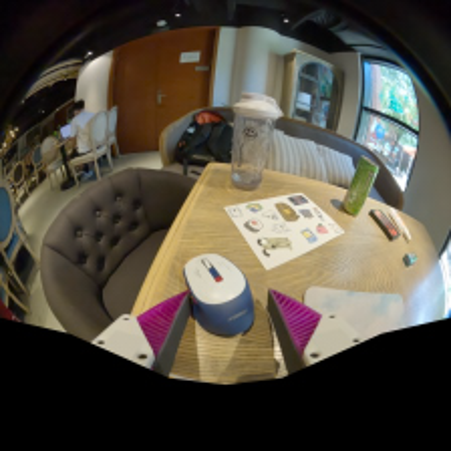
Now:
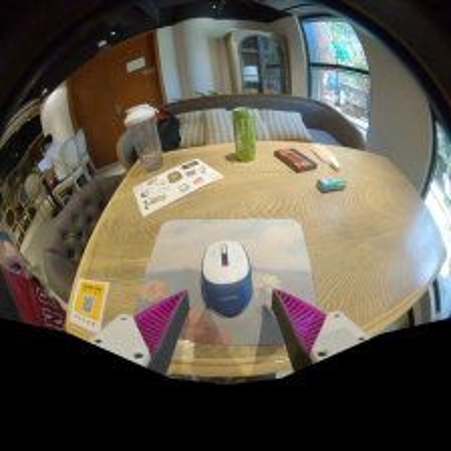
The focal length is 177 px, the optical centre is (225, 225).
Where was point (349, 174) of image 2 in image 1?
[415, 248]
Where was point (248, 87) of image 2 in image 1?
[298, 114]
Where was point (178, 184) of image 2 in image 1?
[298, 226]
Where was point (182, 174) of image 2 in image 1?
[295, 211]
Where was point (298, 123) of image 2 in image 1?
[352, 169]
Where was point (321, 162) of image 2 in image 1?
[397, 230]
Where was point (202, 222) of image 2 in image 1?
[348, 294]
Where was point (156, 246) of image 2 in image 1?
hidden
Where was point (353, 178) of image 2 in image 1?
[415, 251]
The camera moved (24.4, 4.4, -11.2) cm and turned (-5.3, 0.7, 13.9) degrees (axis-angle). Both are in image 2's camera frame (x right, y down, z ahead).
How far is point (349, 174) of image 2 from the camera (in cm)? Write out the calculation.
Same point in image 1: (415, 248)
Lens distortion: too large to triangulate
Depth ≈ 41.1 cm
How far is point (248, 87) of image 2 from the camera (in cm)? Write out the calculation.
Same point in image 1: (298, 114)
Lens distortion: too large to triangulate
Depth ≈ 188.6 cm
